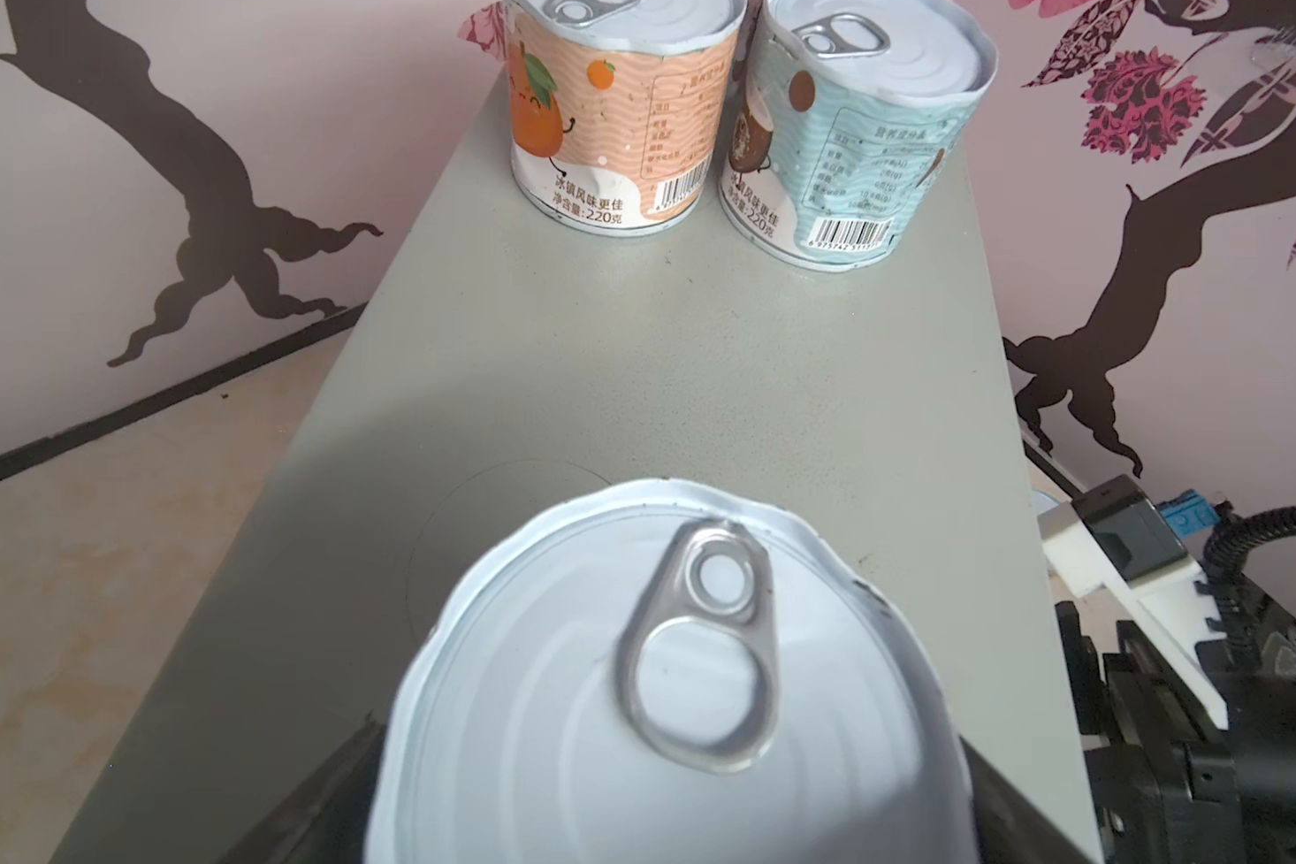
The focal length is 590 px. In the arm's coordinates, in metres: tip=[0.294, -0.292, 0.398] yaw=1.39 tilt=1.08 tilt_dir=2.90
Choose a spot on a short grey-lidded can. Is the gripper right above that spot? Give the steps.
Short grey-lidded can: at (674, 791)
Where the gripper would land: (639, 764)
Gap right in the image ≈ 0.001 m
Gap up in the image ≈ -0.006 m
Image right, in the arm's axes = (cos(yaw), sin(yaw)) = (cos(1.39), sin(1.39)) = (0.180, 0.984)
Image up, in the arm's axes = (-sin(yaw), cos(yaw)) = (-0.984, 0.180)
Move = gap right × image right + gap up × image up = 0.001 × (0.180, 0.984) + (-0.006) × (-0.984, 0.180) = (0.006, 0.000) m
New position = tip + move = (0.294, -0.292) + (0.006, 0.000) = (0.300, -0.292) m
Distance to move = √(0.006² + 0.000²) = 0.006 m
Lined up (within 0.02 m)? 0.006 < 0.02, so yes
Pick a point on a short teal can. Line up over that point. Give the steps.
Short teal can: at (874, 57)
Where the gripper would land: (639, 764)
Gap right in the image ≈ 0.068 m
Gap up in the image ≈ 0.173 m
Image right, in the arm's axes = (cos(yaw), sin(yaw)) = (cos(1.39), sin(1.39)) = (0.180, 0.984)
Image up, in the arm's axes = (-sin(yaw), cos(yaw)) = (-0.984, 0.180)
Move = gap right × image right + gap up × image up = 0.068 × (0.180, 0.984) + 0.173 × (-0.984, 0.180) = (-0.158, 0.098) m
New position = tip + move = (0.294, -0.292) + (-0.158, 0.098) = (0.136, -0.194) m
Distance to move = √((-0.158)² + 0.098²) = 0.186 m
Lined up before moving (within 0.02 m)? 0.186 ≥ 0.02, so no
